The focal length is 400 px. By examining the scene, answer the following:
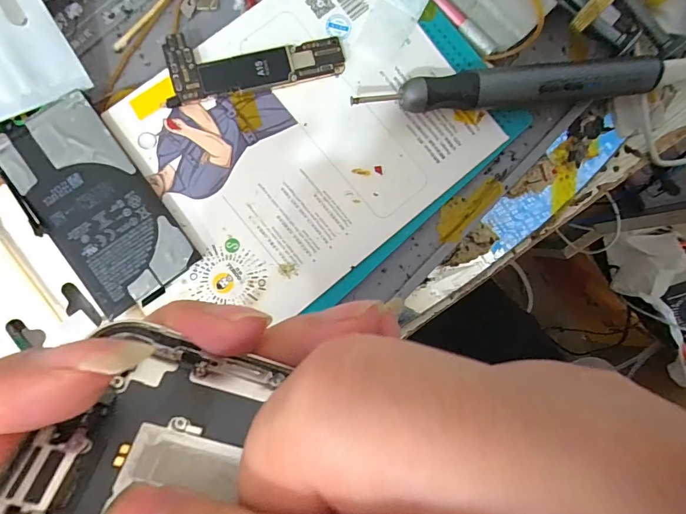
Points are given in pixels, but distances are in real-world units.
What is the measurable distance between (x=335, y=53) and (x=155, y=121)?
8.5 centimetres

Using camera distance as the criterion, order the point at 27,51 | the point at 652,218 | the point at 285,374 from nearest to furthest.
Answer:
1. the point at 285,374
2. the point at 27,51
3. the point at 652,218

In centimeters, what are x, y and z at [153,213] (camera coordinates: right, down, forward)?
(-7.8, -1.8, 16.7)

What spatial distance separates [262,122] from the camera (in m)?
0.181

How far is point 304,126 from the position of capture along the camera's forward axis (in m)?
0.182

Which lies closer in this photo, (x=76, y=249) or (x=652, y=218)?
(x=76, y=249)

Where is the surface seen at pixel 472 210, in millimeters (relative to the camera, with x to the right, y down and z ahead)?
(62, -22, 191)

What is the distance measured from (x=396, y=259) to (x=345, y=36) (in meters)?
0.106

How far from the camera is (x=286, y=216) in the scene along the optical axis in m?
0.176

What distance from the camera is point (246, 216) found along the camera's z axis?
17.5 centimetres

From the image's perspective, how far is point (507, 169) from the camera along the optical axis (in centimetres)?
19.6

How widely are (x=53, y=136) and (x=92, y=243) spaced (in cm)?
4.8

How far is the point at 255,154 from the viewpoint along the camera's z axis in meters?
0.179

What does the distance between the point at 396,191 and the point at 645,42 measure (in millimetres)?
148

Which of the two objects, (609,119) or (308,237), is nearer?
(308,237)

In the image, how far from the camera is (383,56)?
0.616 ft

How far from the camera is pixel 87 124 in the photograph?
0.167 metres

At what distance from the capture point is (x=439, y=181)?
184 mm

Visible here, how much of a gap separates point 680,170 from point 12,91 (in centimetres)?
51.0

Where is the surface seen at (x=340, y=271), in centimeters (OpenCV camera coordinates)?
(-0.1, 0.7, 17.6)

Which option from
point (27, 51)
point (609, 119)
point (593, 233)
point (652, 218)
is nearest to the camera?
point (27, 51)

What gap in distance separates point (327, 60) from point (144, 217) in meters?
0.106

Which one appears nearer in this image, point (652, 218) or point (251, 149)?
point (251, 149)
